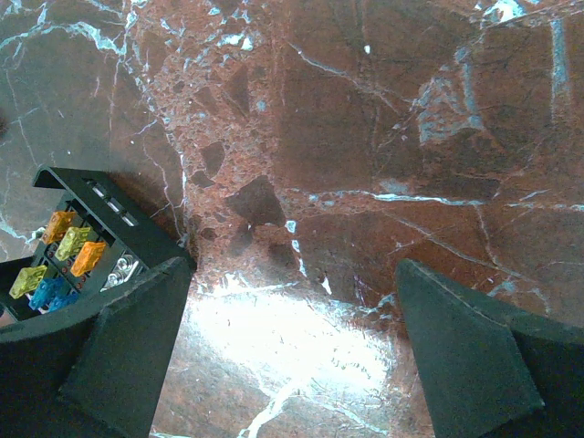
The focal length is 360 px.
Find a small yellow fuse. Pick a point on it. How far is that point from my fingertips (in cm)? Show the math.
Where the fingertips would meet: at (280, 265), depth: about 14.9 cm
Small yellow fuse: at (76, 236), depth: about 17.2 cm
Ahead = object depth - fingertip depth = 17.2 - 14.9 = 2.3 cm
Right of the fingertips: about -10.0 cm
Down from the fingertips: about -1.1 cm
Total distance = sqrt(ahead^2 + right^2 + down^2) = sqrt(2.3^2 + (-10.0)^2 + (-1.1)^2) = 10.3 cm
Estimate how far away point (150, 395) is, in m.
0.112
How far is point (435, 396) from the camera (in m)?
0.110
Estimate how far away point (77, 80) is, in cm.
20.5
